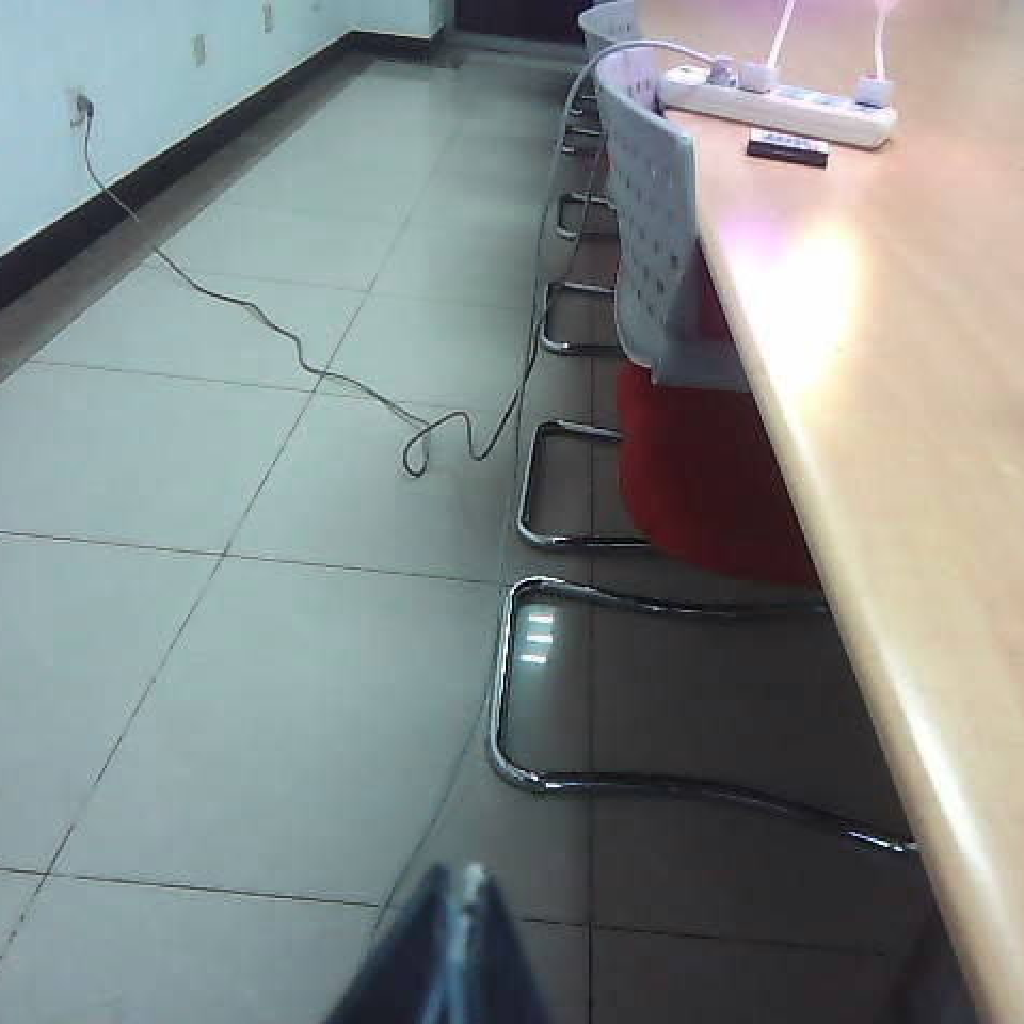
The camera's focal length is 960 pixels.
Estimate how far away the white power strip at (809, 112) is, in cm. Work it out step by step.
Physical size ≈ 27.8 cm
Endpoints: (659, 80), (891, 130)
Size in the image = √((891 - 659)² + (130 - 80)²) = 237 px
Distance = focal length · physical size / size in the image = 960 · 27.8 / 237 = 112.6 cm
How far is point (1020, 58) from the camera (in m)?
1.972
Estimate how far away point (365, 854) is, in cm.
115.0
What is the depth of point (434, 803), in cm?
121.7
